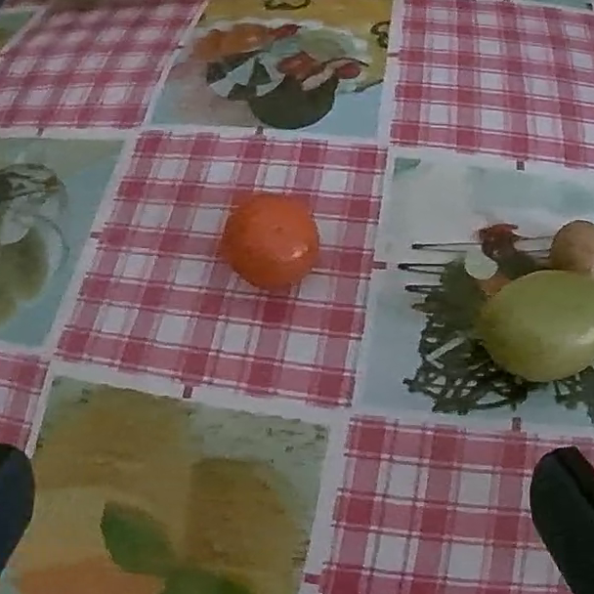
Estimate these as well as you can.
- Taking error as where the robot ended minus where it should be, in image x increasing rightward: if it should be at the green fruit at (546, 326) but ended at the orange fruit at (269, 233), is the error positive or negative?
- Negative
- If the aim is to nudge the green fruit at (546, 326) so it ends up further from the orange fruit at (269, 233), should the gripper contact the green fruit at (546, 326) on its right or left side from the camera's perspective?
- Left
